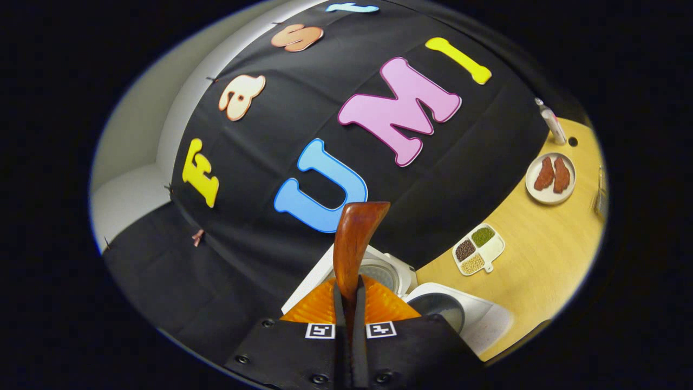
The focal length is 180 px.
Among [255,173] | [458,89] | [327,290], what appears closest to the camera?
[327,290]

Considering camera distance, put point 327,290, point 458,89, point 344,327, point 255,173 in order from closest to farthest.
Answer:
point 344,327 → point 327,290 → point 458,89 → point 255,173

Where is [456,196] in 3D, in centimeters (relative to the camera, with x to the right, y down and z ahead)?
(38.1, -1.2, 52.2)

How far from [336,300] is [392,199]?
0.500 m

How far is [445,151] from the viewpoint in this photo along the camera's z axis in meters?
0.475

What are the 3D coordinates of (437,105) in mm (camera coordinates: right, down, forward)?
(286, -338, 418)

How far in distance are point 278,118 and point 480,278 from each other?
0.847 metres

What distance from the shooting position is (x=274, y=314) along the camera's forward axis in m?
0.724

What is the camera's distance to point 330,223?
0.626 metres

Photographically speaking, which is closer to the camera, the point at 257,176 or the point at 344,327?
the point at 344,327

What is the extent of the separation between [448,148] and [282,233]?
0.708m

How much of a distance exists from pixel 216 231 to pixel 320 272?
0.725 metres

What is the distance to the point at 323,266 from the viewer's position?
0.907 ft

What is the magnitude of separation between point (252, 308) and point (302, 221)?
75.5 cm

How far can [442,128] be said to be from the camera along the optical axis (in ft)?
1.464

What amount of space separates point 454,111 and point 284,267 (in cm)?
95.5

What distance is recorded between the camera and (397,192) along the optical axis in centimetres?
55.0

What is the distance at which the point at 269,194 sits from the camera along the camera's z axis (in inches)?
24.66

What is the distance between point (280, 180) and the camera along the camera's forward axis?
1.973ft

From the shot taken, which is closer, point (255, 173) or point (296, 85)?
point (296, 85)

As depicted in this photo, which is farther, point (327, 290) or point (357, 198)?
point (357, 198)

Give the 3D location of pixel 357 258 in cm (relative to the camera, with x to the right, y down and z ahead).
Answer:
(0.6, 4.1, 10.1)

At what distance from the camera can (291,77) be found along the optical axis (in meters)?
0.441
